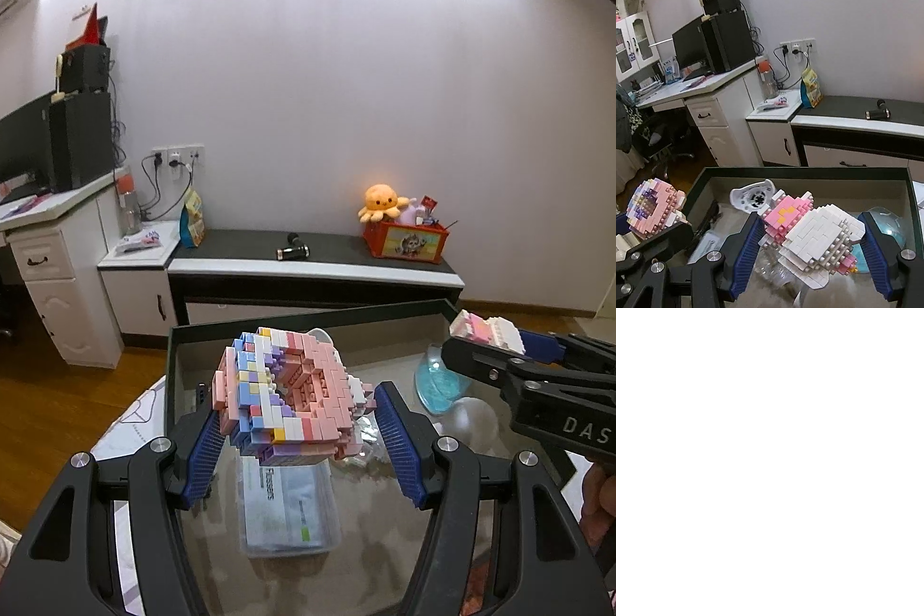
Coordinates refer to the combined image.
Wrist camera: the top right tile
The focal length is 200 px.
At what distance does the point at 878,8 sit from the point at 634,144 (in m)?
2.023

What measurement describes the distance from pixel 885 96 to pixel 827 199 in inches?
42.58

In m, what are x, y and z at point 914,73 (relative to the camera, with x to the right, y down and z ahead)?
(0.770, -0.469, 0.856)

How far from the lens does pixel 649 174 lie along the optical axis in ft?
6.624

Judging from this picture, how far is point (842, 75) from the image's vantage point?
3.673 feet

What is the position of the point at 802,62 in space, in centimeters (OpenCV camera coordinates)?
(18.7, -58.3, 119.1)

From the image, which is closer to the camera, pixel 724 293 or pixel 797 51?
pixel 724 293

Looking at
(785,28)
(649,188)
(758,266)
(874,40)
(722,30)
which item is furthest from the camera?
(785,28)

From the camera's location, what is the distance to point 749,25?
1194mm

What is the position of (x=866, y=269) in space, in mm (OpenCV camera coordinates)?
(91, 116, 162)

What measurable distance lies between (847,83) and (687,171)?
4.938 ft

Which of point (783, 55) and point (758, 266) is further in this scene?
point (783, 55)

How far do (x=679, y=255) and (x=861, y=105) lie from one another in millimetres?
1107

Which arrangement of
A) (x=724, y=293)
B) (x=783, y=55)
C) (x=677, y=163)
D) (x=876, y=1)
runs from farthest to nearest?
(x=677, y=163) → (x=783, y=55) → (x=876, y=1) → (x=724, y=293)

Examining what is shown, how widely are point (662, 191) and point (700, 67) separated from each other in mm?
1735

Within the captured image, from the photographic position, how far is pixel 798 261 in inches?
3.35

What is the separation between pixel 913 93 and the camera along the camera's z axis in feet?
3.021

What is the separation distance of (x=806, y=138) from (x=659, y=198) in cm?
102.5

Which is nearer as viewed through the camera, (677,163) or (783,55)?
(783,55)

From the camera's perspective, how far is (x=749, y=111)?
4.150 ft

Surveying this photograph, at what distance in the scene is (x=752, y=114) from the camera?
123.9cm

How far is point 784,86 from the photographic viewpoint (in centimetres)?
136.9

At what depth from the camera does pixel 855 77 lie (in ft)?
3.536
